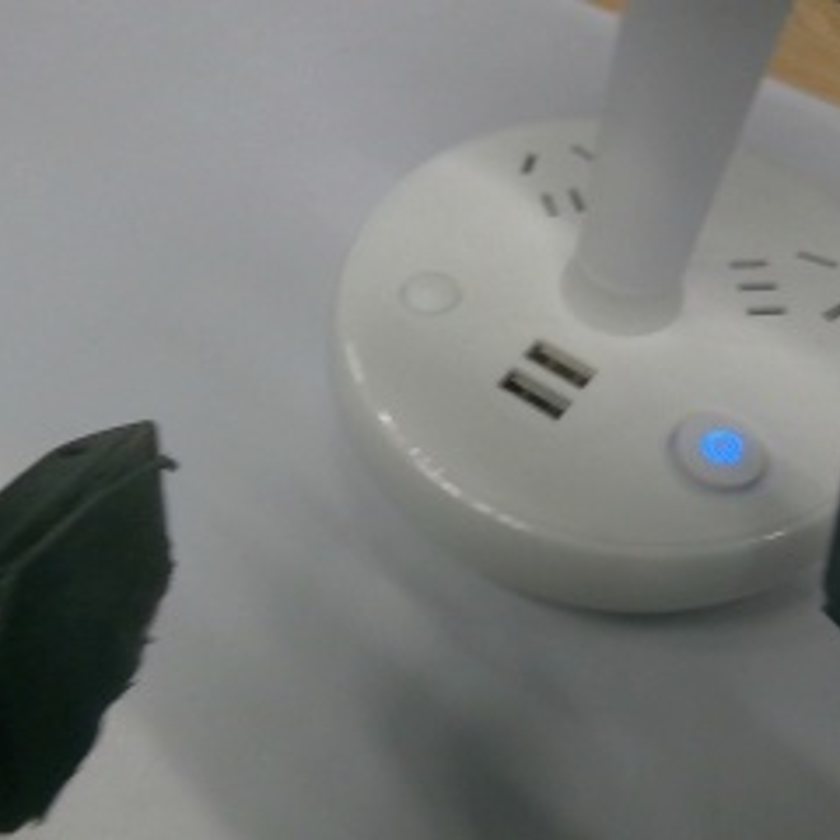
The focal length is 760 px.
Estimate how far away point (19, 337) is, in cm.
18.8
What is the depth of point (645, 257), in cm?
13.3
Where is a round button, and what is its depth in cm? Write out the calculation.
Pixel: (722, 456)
Edges: (686, 420), (750, 484)
Apparent size = sqrt((750 - 686)**2 + (484 - 420)**2) = 91 px
Real size ~ 1.5 cm
Depth = focal length * real size / apparent size = 760 * 1.5 / 91 = 12.5 cm
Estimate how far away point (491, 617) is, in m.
0.148
